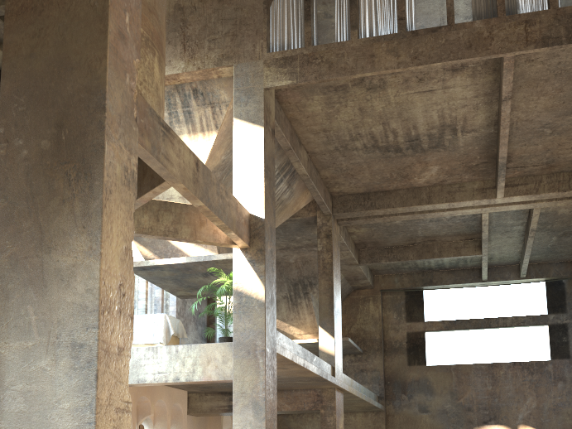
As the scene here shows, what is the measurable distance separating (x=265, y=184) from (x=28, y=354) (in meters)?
8.05

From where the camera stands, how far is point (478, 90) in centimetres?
1570

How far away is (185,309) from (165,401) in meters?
3.66

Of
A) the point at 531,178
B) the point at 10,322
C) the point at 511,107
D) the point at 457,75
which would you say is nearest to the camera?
the point at 10,322

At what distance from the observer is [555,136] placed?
1771 cm

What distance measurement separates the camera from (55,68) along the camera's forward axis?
695cm

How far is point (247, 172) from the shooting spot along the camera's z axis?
1390 centimetres

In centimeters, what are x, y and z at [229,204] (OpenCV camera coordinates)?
(-95, -15, 1250)

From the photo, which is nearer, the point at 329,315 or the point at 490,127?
the point at 490,127

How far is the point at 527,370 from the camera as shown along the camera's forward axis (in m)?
27.1

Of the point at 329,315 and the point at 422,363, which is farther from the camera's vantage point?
the point at 422,363

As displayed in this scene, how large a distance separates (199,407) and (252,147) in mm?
9285

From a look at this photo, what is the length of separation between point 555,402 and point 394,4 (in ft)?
59.2

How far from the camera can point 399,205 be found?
20.6 m

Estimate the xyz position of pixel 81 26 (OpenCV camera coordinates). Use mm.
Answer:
(-1848, -1668, 7017)

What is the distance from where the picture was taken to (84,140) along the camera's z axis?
21.7 ft

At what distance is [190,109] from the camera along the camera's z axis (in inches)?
610

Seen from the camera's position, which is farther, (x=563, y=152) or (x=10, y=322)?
(x=563, y=152)

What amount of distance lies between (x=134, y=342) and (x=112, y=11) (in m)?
8.78

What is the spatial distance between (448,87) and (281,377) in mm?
7408

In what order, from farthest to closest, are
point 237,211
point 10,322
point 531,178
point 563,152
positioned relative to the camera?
point 531,178 → point 563,152 → point 237,211 → point 10,322

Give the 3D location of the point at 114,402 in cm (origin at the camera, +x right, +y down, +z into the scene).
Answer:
(-147, 160, 608)

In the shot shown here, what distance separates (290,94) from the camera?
51.9ft
